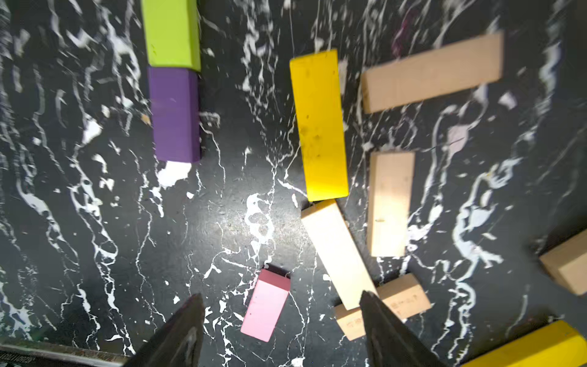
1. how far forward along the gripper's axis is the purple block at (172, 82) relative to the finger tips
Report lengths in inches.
3.6 inches ahead.
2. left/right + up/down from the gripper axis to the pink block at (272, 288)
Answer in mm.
Move the gripper 12 millimeters left and 65 millimeters down.
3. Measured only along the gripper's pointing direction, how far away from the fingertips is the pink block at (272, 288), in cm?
That'd be 5.9 centimeters.
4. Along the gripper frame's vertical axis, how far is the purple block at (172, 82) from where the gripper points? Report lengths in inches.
The gripper should go 3.3 inches up.
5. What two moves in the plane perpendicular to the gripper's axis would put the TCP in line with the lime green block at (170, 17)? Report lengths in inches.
It's 2.9 inches left and 4.7 inches up.
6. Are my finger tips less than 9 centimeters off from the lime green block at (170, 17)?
no
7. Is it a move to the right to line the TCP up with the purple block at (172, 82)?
no
